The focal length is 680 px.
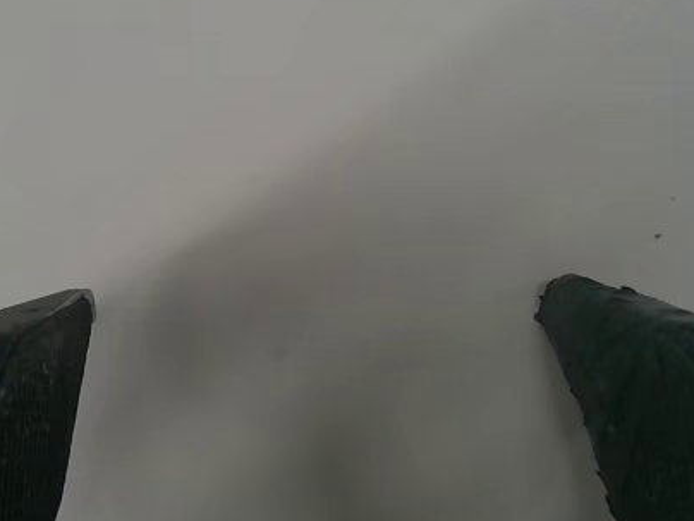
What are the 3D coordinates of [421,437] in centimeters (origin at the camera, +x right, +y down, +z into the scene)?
(1.1, 2.7, 10.6)

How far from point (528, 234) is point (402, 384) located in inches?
1.22

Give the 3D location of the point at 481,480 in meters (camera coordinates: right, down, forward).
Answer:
(0.020, 0.032, 0.102)

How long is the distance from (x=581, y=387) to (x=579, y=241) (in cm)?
2.7

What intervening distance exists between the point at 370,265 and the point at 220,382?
0.103 feet

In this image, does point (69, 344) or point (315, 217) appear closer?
point (69, 344)

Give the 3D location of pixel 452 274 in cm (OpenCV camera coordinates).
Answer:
(1.7, 0.2, 11.1)

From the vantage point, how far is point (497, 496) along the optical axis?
103 mm

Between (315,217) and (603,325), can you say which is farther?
(315,217)

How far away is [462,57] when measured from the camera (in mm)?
121

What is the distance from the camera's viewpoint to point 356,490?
106 millimetres

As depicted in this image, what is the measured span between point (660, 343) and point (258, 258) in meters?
0.06

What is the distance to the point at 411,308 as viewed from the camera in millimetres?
111

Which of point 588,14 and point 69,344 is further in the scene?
point 588,14

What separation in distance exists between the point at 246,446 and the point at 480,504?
0.04 metres

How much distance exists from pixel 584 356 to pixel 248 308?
0.05 meters

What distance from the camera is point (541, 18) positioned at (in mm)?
121

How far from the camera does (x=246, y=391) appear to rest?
11.0 cm

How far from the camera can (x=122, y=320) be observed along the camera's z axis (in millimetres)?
116

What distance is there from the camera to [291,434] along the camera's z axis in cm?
10.9

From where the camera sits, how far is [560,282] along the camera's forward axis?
0.10 m
